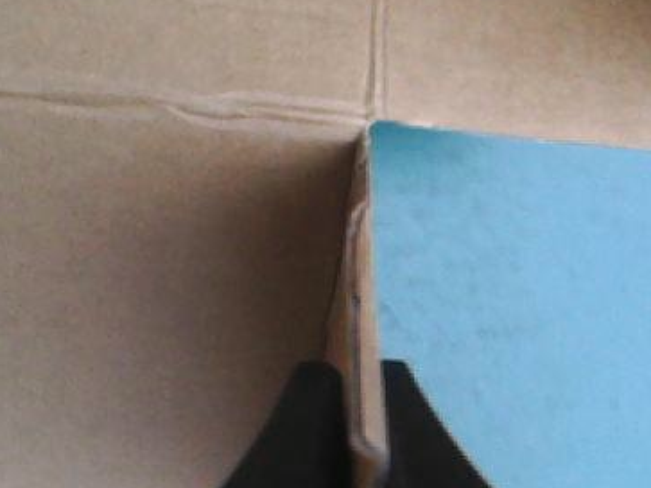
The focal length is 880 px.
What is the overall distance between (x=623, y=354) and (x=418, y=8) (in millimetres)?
132

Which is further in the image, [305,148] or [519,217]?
[519,217]

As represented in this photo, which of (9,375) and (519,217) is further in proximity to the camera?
(519,217)

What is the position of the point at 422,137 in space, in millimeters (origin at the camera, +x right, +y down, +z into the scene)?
(26, -29, 235)

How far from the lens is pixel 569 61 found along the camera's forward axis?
0.201 m

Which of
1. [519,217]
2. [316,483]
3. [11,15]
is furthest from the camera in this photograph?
[519,217]

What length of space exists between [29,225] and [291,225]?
2.23 inches

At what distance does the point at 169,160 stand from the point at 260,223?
25 mm

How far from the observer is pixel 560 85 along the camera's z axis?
0.201m

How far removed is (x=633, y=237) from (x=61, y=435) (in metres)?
0.171

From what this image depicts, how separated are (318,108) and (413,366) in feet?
0.271

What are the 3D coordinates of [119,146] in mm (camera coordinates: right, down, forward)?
(-45, -21, 192)

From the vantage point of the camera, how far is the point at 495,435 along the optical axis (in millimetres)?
255

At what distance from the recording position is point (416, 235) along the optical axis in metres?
0.238

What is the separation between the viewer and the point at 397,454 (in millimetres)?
93

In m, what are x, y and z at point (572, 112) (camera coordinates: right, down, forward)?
(0.057, -0.030, 0.201)

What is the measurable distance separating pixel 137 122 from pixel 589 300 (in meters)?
0.145

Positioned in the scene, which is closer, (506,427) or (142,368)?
(142,368)

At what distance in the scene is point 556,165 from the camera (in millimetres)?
252

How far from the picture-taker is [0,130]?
0.188 m

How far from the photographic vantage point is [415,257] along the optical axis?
24.0 cm

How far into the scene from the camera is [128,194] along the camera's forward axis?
0.194 metres

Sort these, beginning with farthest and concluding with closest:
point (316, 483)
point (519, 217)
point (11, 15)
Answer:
point (519, 217)
point (11, 15)
point (316, 483)
